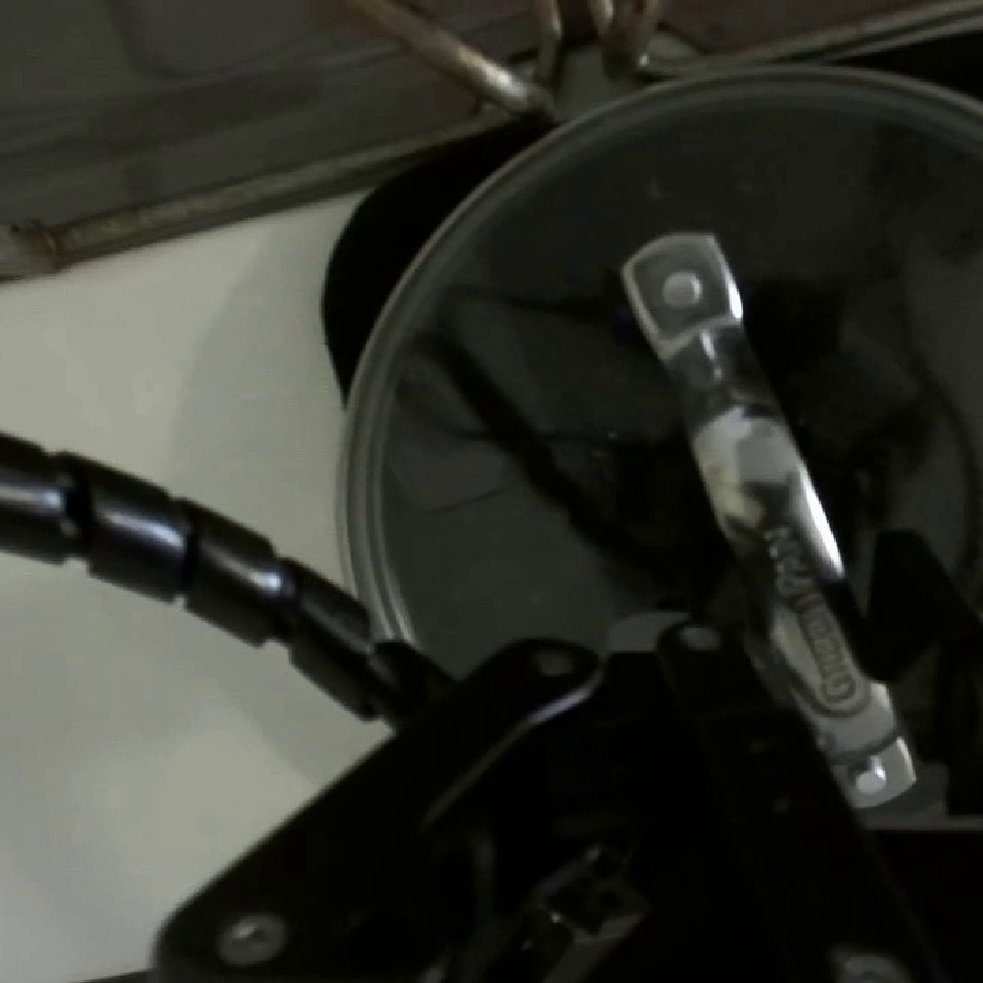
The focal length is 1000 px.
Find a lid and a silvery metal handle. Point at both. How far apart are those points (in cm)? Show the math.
Lid: pixel (972, 332), depth ≈ 18.9 cm
Silvery metal handle: pixel (681, 288), depth ≈ 17.9 cm
Gap in the image plane ≈ 5.6 cm
Depth gap = 18.9 − 17.9 = 1.0 cm
Distance = √(gap in the image plane² + depth gap²) = √(5.6² + 1.0²) = 5.7 cm
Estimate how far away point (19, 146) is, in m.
0.203
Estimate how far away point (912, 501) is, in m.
0.199
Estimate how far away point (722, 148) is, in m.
0.183
